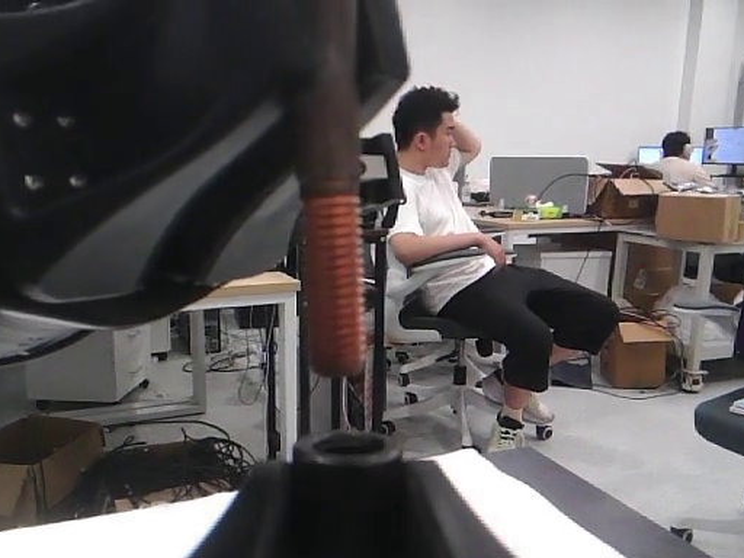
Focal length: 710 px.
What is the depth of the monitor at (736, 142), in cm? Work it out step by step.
True size: about 28.8 cm
Edge pixels: (736, 127), (736, 164)
Size in pixels = 164 - 127 = 37 px
Distance = focal length * true size / size in pixels = 710 * 28.8 / 37 = 552.6 cm
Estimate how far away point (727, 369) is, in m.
3.29
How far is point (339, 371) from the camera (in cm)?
10.3
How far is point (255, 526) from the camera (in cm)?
9.2
